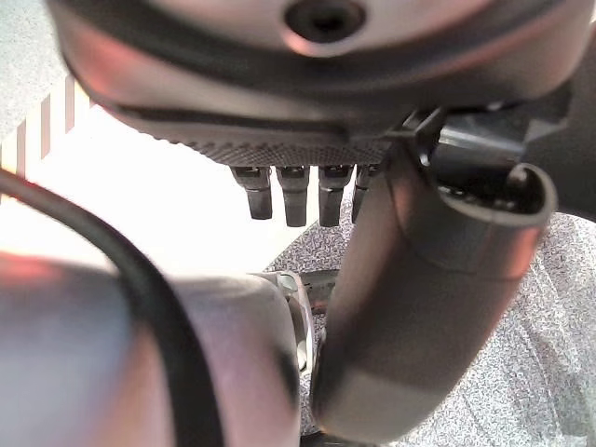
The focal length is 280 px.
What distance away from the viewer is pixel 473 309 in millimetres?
63

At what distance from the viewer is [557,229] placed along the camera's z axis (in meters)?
0.512

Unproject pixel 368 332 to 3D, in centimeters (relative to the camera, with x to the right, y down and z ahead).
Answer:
(1.5, 2.6, 7.5)

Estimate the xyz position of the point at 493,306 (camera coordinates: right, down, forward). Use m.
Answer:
(0.040, 0.016, 0.063)

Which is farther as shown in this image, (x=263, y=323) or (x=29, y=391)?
(x=263, y=323)

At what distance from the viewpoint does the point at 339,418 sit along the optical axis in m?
0.097

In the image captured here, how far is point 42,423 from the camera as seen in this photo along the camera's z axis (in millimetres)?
42

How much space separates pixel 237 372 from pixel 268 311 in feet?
0.109

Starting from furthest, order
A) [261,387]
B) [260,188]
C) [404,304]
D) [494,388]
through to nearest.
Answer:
[494,388], [260,188], [261,387], [404,304]

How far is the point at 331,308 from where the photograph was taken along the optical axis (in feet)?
0.300

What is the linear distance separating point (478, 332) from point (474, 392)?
530 mm

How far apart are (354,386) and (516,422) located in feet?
1.884

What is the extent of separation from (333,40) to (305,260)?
457 millimetres

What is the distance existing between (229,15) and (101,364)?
64 mm

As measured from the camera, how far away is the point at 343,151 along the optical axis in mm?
74

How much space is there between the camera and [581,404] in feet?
1.573

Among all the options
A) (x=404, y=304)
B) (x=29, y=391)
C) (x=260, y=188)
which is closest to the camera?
(x=29, y=391)

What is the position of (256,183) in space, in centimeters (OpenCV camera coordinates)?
(-2.7, -2.5, 13.4)

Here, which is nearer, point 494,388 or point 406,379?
point 406,379

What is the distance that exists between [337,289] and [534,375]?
1.919ft

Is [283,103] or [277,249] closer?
[283,103]

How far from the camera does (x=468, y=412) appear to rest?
0.474 meters

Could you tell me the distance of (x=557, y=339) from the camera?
492 millimetres
